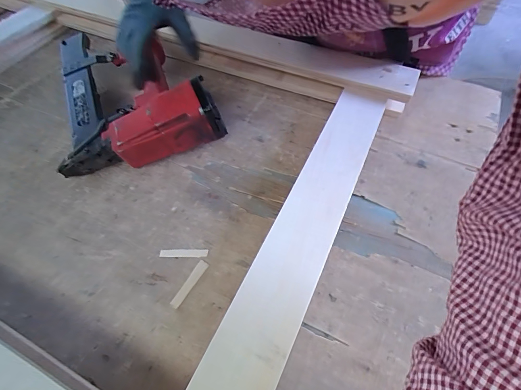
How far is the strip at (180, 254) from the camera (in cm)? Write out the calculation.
Endpoints: (159, 253), (207, 253)
Actual span ≈ 6.1 cm
Span in pixels = 207 − 159 = 48 px
Focal length ≈ 310 px
Depth = focal length × actual span ÷ span in pixels = 310 × 6.1 ÷ 48 = 39.4 cm
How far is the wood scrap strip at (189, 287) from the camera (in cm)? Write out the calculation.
Endpoints: (205, 261), (172, 307)
Actual span ≈ 6.7 cm
Span in pixels = √((205 − 172)² + (307 − 261)²) = 57 px
Depth = focal length × actual span ÷ span in pixels = 310 × 6.7 ÷ 57 = 36.4 cm
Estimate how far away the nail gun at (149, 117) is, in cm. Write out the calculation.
Endpoints: (67, 111), (219, 111)
Actual span ≈ 24.9 cm
Span in pixels = 219 − 67 = 152 px
Depth = focal length × actual span ÷ span in pixels = 310 × 24.9 ÷ 152 = 50.8 cm
